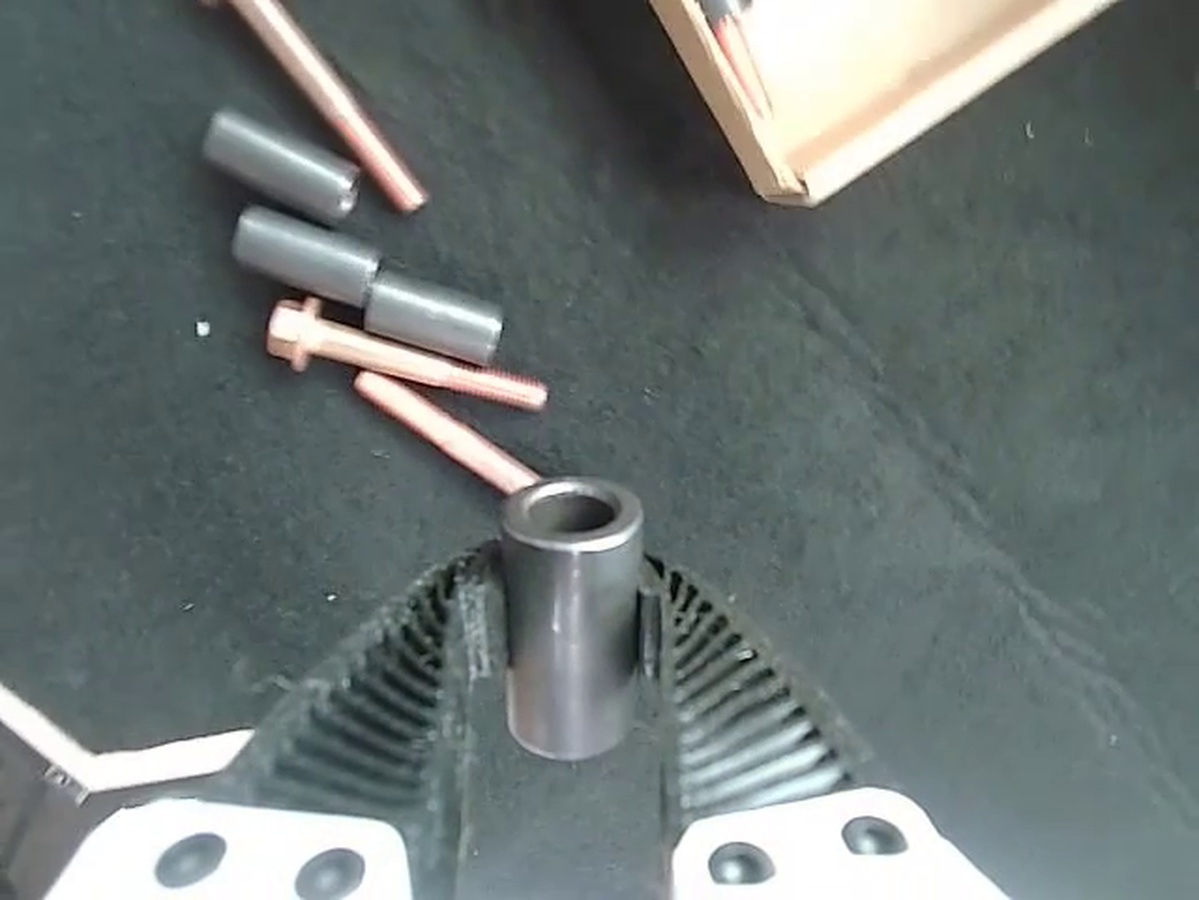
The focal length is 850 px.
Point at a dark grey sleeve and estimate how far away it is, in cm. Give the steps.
Location: (572, 647)
Opposite edges: (570, 477), (580, 758)
Span in pixels = sqrt((580 - 570)^2 + (758 - 477)^2) = 281 px
Real span: about 4.2 cm
Distance = focal length * real span / span in pixels = 850 * 4.2 / 281 = 12.7 cm
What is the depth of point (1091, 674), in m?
0.295
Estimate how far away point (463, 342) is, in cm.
23.7
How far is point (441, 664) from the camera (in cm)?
10.3
